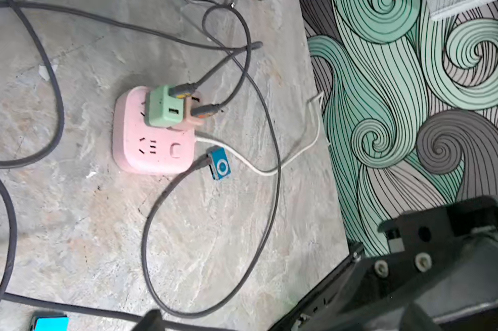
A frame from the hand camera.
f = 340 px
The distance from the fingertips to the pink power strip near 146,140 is 35.0 cm.
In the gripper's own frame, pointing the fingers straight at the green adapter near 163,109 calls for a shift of 13.3 cm to the left and 6.9 cm down.
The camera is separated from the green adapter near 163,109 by 37.9 cm.
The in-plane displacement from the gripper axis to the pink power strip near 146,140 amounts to 16.2 cm to the left and 11.0 cm down.
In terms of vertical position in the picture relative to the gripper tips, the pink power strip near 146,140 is further up.
